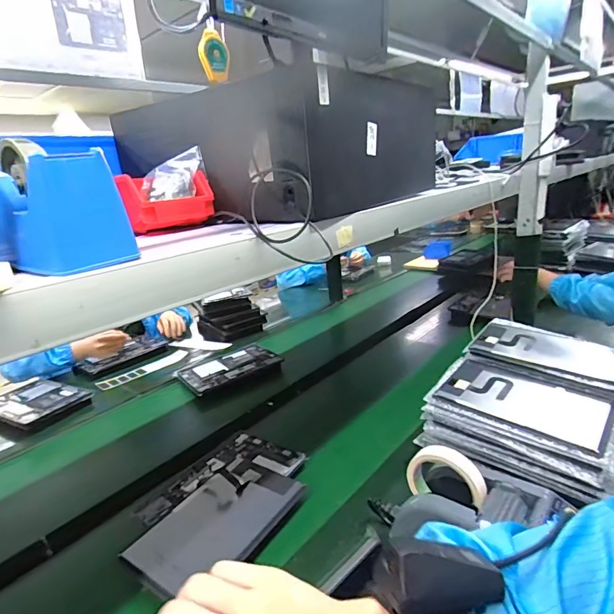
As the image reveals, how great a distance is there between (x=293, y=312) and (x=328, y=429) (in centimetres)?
62.3

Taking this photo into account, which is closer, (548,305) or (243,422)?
(243,422)

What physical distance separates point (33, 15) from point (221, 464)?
0.98m

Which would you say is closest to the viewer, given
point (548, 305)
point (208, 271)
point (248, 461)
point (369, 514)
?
point (208, 271)

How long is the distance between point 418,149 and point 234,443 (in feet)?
2.10

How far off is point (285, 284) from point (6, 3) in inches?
55.17

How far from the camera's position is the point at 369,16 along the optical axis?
0.81 metres

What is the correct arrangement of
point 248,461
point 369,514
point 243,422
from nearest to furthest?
point 369,514 < point 248,461 < point 243,422

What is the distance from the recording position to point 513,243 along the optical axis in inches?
49.18

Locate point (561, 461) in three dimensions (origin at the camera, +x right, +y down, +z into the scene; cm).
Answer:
(36.9, 22.5, 60.9)

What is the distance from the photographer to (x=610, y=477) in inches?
22.78

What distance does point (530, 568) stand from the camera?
26.9cm

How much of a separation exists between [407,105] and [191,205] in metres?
0.35

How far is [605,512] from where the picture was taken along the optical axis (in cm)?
30.2

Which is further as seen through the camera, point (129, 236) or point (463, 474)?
point (463, 474)

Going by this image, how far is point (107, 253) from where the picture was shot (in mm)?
359

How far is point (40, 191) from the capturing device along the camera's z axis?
319 millimetres

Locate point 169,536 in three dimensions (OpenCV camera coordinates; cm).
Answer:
(-19.9, 33.0, 60.4)

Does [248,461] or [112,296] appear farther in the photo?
[248,461]

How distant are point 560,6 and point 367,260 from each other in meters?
1.27

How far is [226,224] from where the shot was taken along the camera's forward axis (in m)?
0.60

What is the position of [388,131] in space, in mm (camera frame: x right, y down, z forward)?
(120, -258, 616)

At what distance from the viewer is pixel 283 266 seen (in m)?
0.46
